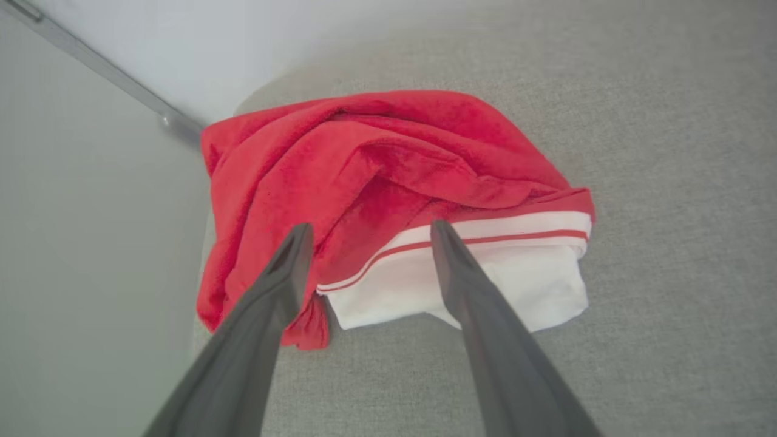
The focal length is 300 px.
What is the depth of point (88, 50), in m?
0.38
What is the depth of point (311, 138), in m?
0.16
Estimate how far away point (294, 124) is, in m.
0.17
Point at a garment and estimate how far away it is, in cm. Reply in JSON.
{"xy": [376, 152], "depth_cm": 15.2}
